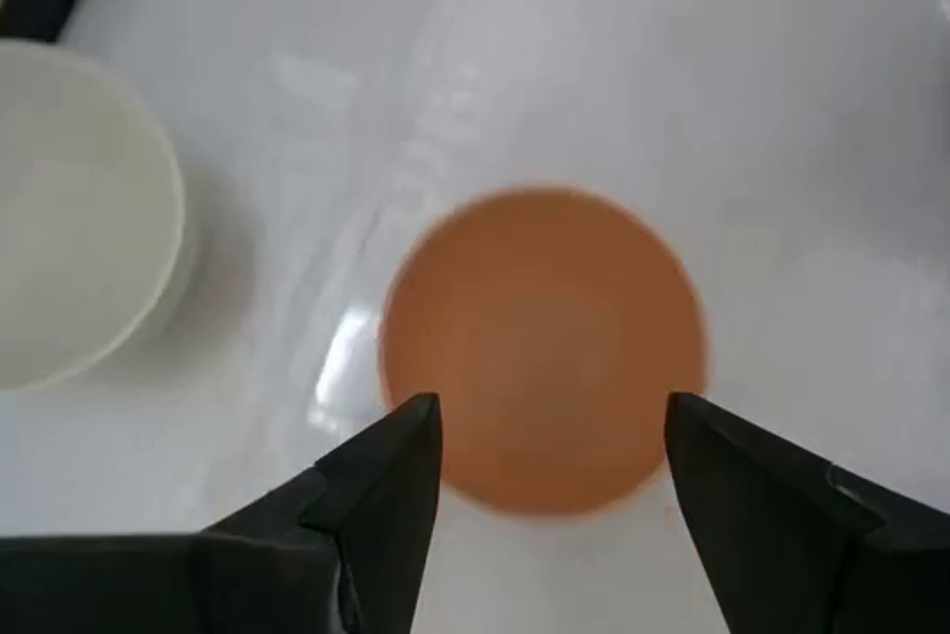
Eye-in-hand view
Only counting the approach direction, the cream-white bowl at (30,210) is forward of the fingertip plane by 0.21 meters.
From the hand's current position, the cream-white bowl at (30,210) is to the left.
